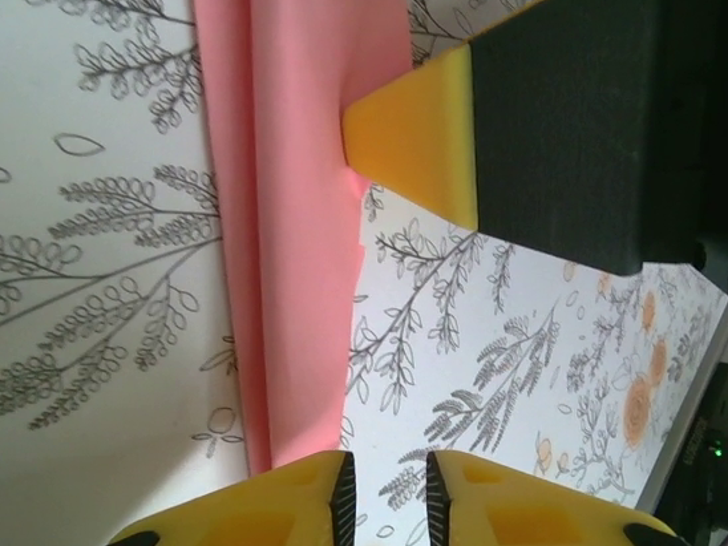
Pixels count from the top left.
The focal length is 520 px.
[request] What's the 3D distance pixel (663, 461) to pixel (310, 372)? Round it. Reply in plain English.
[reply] My estimate is 12 inches.
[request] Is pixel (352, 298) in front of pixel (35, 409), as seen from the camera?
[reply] no
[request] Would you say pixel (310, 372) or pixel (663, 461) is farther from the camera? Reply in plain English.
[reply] Pixel (663, 461), I'd say.
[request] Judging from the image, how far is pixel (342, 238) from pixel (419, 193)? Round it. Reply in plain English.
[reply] Around 1 inch, point to point.
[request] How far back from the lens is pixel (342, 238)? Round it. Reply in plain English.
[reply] Looks like 5 inches.
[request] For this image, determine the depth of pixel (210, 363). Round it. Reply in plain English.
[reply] 4 inches from the camera.
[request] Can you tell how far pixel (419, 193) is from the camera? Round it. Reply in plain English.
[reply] I'd say 4 inches.
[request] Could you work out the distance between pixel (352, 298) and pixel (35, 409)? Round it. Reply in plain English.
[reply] Estimated: 3 inches.
